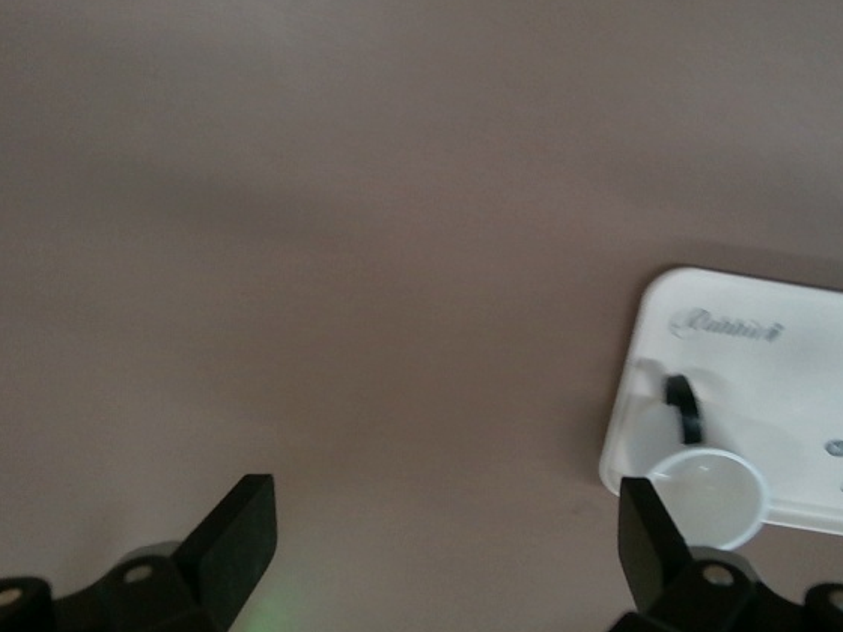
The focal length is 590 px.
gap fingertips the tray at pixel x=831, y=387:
17.2 inches
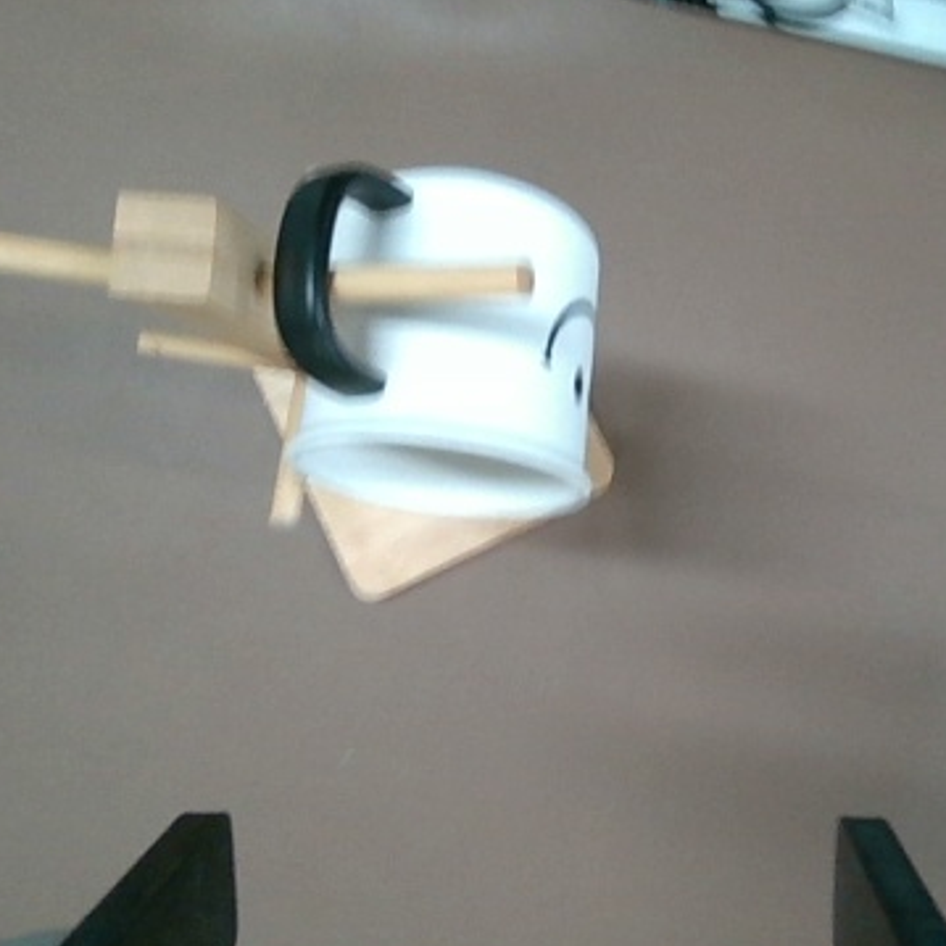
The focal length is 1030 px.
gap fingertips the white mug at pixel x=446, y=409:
5.9 inches
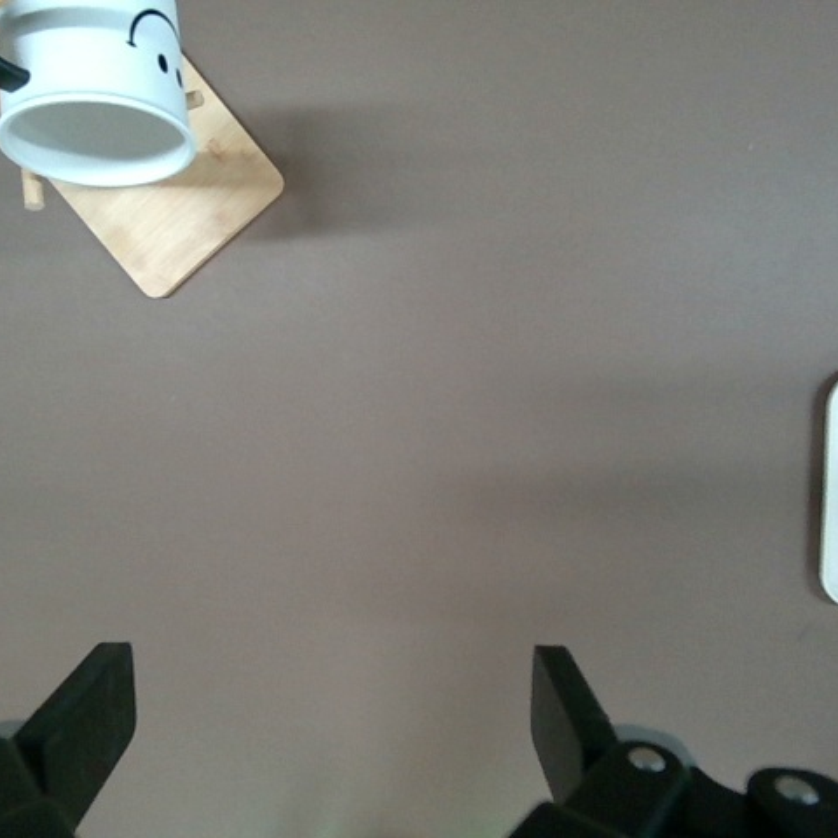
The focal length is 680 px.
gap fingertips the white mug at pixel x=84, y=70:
11.4 inches
